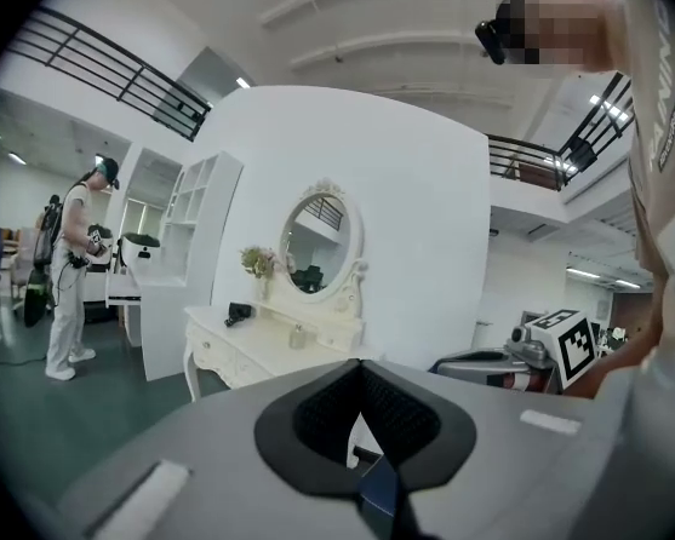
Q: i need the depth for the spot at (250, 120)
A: About 158.7cm from the camera.
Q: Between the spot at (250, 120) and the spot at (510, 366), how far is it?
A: The distance is about 252.5cm.
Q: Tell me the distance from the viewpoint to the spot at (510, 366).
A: Roughly 13.2cm from the viewpoint.
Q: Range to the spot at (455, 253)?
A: Its depth is about 75.2cm.
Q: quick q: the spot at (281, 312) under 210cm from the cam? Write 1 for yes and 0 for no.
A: 1
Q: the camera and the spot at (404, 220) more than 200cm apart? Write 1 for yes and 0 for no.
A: 0
